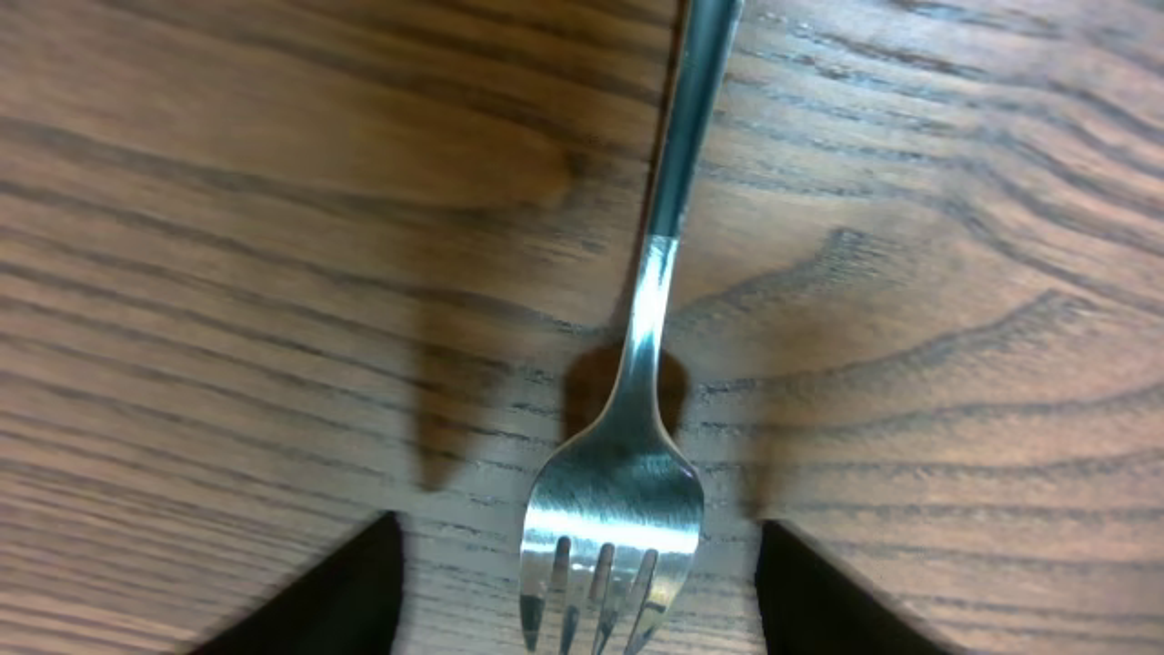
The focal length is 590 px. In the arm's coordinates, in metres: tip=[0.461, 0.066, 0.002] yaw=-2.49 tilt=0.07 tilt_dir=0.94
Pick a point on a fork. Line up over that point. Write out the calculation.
Fork: at (637, 366)
Spot straight below the gripper: (578, 538)
Gap right in the image ≈ 0.007 m
Gap up in the image ≈ 0.031 m
Image right, in the arm's axes = (cos(yaw), sin(yaw)) = (cos(-2.49), sin(-2.49)) = (-0.795, -0.606)
Image up, in the arm's axes = (-sin(yaw), cos(yaw)) = (0.606, -0.795)
Move = gap right * image right + gap up * image up = 0.007 * (-0.795, -0.606) + 0.031 * (0.606, -0.795) = (0.013, -0.029) m
New position = tip + move = (0.461, 0.066) + (0.013, -0.029) = (0.474, 0.037) m
Distance to move = sqrt(0.013^2 + (-0.029)^2) = 0.032 m
Lined up to begin with (within 0.02 m)? 0.032 >= 0.02, so no
